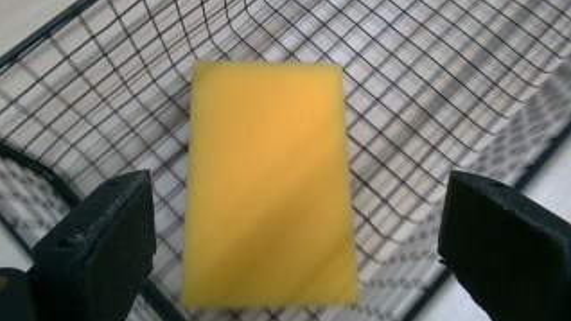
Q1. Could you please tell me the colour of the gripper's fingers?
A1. The gripper's fingers are black.

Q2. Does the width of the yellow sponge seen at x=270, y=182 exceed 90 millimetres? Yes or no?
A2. No.

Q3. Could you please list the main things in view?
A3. Sponge-like block, wire mesh basket, gripper fingers

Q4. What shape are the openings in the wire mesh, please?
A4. The openings in the mesh are roughly square.

